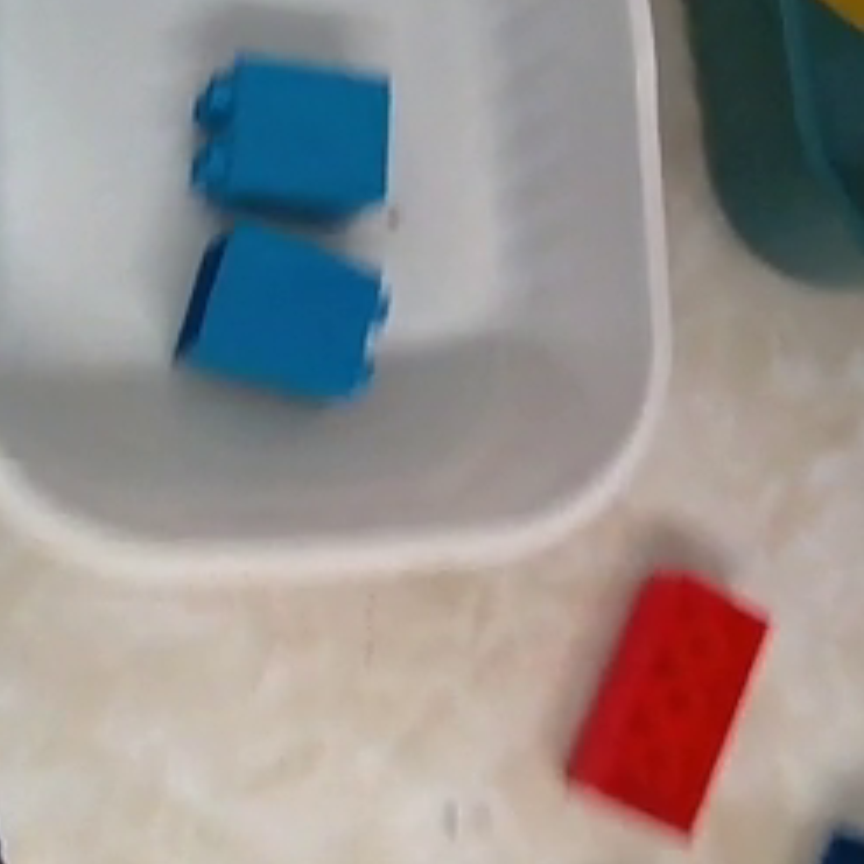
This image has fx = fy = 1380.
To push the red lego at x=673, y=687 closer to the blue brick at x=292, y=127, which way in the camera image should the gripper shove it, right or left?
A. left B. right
A
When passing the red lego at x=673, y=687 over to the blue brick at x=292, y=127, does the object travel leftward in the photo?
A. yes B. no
A
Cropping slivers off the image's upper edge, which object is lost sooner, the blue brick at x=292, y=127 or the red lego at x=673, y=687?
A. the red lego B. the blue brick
B
